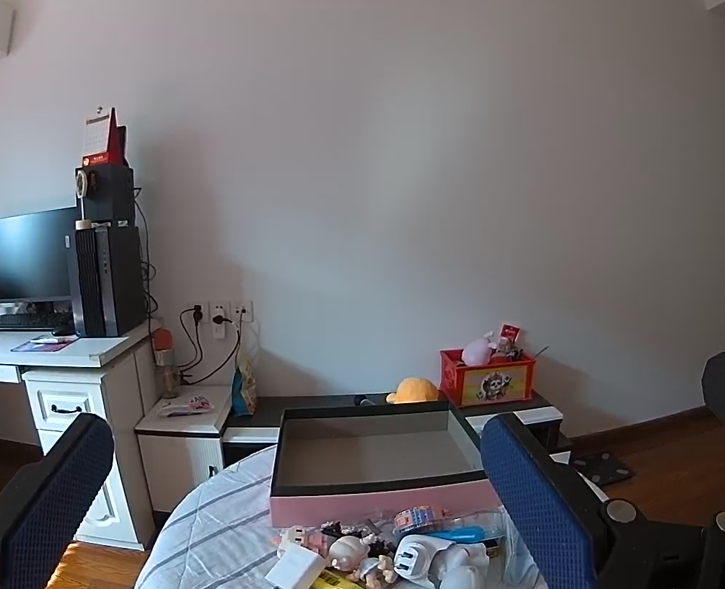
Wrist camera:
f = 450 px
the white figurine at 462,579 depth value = 33 centimeters.
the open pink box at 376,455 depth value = 64 centimeters.
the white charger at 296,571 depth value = 36 centimeters.
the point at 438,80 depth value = 163 centimeters.
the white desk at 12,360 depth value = 105 centimeters.
